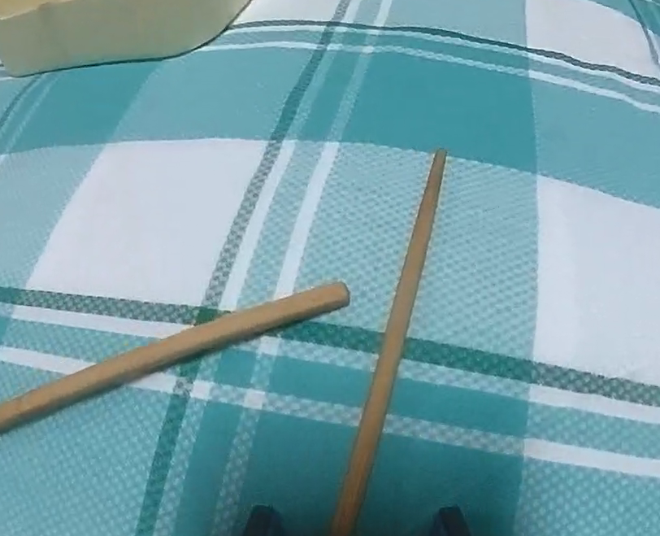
So how far away from us is the spot at pixel column 288, row 154 in this picture?
A. 93 mm B. 184 mm C. 47 mm
B
how far apart the spot at pixel column 353, row 379 and the spot at pixel column 288, row 154
A. 55 mm B. 92 mm
B
Is the spot at pixel column 592, row 218 at a shallower depth than the spot at pixel column 553, row 328?
A. No B. Yes
A
For the spot at pixel column 471, row 115 and the spot at pixel column 353, row 379, how much farther from the camera is the first?
A. 123 mm B. 28 mm C. 260 mm D. 58 mm
D
What's the camera depth reading for the spot at pixel column 340, row 332?
A. 272 mm B. 142 mm
B
The spot at pixel column 264, row 420 is how far from the camera?
A. 193 mm B. 129 mm C. 87 mm
B
